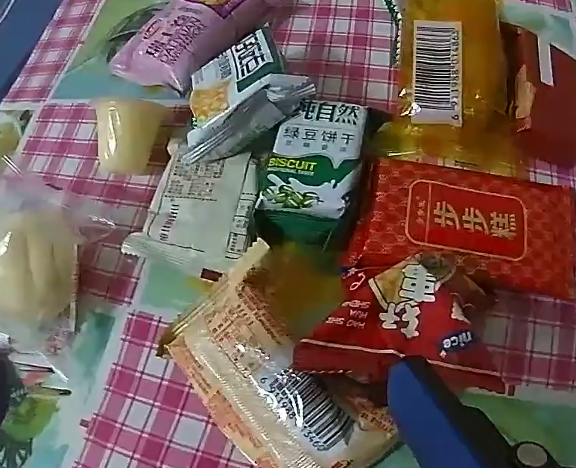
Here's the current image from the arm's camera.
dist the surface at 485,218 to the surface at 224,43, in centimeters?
17.4 centimeters.
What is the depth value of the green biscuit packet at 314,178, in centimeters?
20.0 centimeters.
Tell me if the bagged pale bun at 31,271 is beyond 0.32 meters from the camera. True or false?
False.
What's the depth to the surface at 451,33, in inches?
7.7 inches.
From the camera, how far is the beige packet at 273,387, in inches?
5.9 inches.
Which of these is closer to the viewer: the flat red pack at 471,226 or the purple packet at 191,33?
The flat red pack.
